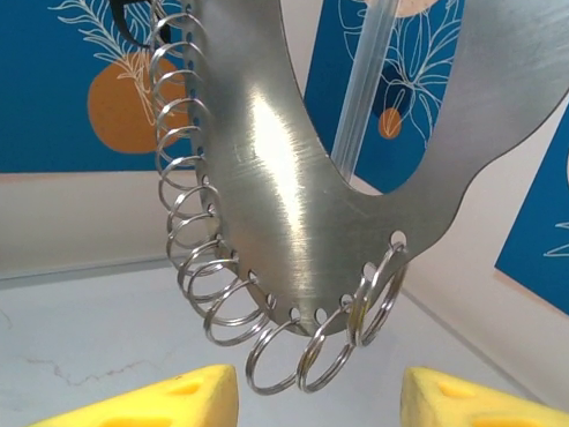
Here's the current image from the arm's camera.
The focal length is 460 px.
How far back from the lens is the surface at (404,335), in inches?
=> About 27.9 inches
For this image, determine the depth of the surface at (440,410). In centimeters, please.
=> About 6.9 centimeters
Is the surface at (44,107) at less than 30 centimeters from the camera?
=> No
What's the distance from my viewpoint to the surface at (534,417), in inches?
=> About 2.6 inches
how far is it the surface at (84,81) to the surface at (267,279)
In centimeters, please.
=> About 63.7 centimeters
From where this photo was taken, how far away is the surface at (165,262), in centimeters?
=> About 79.1 centimeters
